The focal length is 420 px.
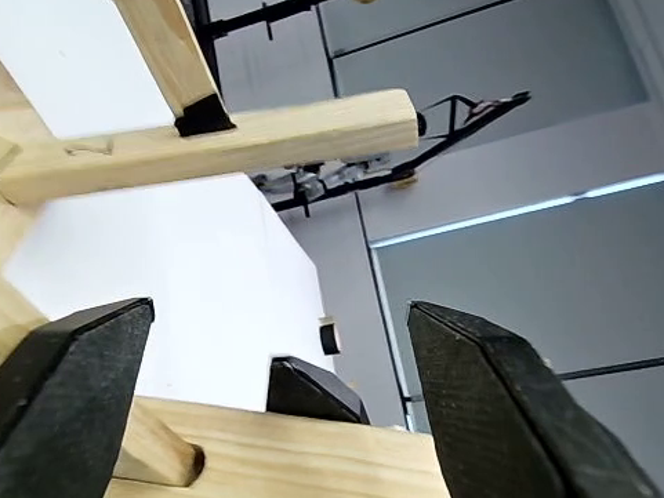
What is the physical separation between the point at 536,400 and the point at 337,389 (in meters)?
0.084

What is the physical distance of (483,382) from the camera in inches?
2.73

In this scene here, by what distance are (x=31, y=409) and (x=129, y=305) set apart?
0.113 ft

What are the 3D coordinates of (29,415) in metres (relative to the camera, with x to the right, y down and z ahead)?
(-0.040, 0.022, 0.051)

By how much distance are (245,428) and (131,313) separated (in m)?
0.055

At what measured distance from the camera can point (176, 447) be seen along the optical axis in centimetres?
10.6

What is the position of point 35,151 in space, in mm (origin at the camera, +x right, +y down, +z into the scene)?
(-155, -51, 208)

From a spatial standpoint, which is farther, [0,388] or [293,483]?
[293,483]

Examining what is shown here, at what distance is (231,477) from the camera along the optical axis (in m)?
0.107

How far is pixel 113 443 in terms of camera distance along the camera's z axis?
75mm

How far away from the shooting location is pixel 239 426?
0.118m

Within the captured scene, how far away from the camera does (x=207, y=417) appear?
4.73 inches

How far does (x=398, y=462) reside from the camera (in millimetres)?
114

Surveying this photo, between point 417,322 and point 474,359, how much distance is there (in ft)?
0.086

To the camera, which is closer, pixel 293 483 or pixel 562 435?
pixel 562 435

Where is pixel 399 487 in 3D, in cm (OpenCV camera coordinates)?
(1.8, 6.3, 10.9)

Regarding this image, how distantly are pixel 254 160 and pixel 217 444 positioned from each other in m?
0.128

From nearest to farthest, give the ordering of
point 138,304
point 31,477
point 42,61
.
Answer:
point 31,477 < point 138,304 < point 42,61

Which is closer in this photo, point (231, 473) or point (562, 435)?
point (562, 435)

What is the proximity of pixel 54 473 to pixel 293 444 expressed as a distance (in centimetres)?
7.0

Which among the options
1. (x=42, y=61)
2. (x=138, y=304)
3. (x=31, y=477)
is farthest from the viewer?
(x=42, y=61)

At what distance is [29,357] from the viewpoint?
0.060 metres

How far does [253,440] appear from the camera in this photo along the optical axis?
0.379ft
